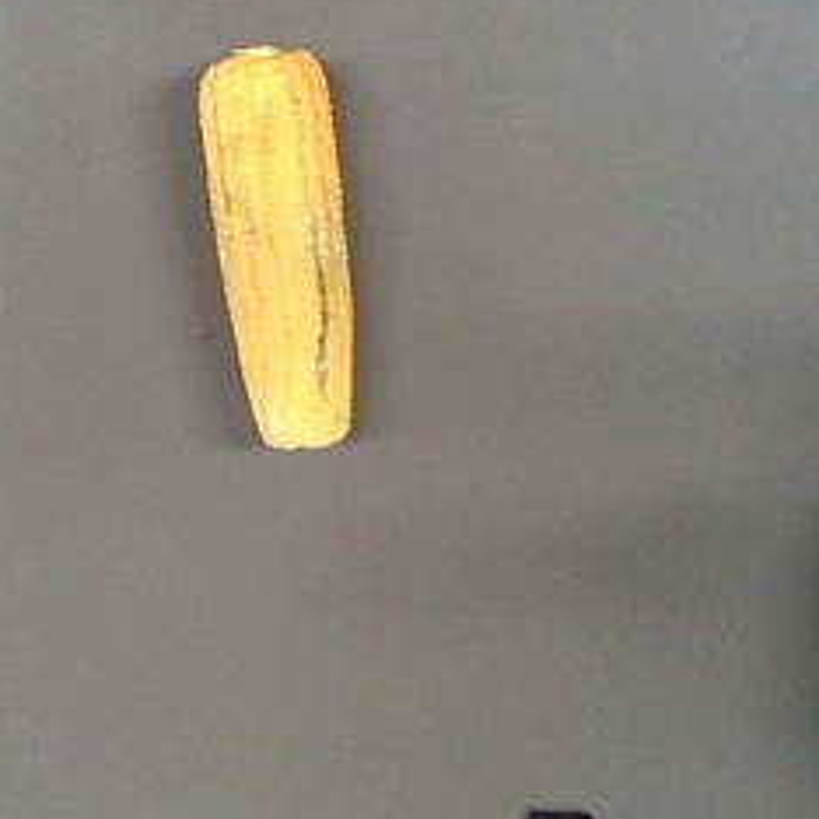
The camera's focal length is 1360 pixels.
the corn length = 15.1cm.
the corn est. width = 4.9cm.
